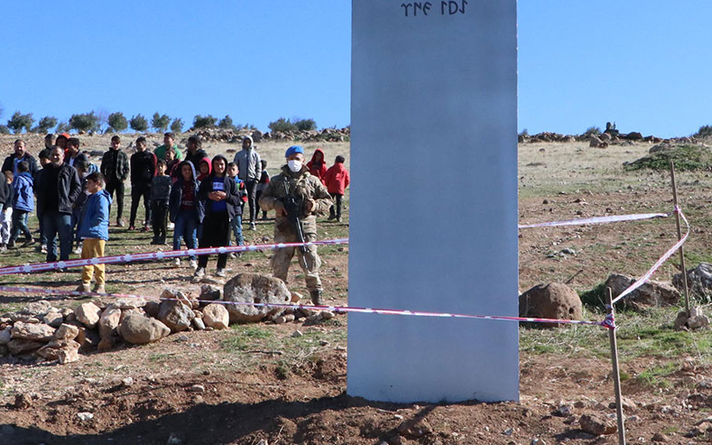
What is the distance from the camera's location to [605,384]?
7834 mm

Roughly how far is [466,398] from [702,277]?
5044 millimetres

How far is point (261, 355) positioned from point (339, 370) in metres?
1.19

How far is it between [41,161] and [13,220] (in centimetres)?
198

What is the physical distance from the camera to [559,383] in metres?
8.02

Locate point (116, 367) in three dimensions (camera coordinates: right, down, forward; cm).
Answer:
(-224, 136, 948)

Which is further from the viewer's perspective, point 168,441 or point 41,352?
point 41,352

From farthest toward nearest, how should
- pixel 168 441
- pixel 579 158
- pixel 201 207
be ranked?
pixel 579 158
pixel 201 207
pixel 168 441

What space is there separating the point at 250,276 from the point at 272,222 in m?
8.92

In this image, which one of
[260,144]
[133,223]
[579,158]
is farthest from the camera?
[260,144]

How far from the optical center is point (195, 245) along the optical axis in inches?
595

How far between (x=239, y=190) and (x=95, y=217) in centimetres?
265

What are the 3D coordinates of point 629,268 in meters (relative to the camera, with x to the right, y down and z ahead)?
(3.95, 0.67, 14.32)

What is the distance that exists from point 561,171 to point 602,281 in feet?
53.9

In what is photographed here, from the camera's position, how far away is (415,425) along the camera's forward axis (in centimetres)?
675

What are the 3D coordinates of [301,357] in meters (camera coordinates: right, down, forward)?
(-0.50, 1.24, 9.25)

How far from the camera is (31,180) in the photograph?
53.9ft

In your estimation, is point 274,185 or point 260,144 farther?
point 260,144

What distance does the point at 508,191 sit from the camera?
7.08 meters

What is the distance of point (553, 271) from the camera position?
563 inches

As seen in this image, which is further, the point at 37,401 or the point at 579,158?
the point at 579,158

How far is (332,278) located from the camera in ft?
46.9

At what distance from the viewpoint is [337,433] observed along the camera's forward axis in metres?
6.77
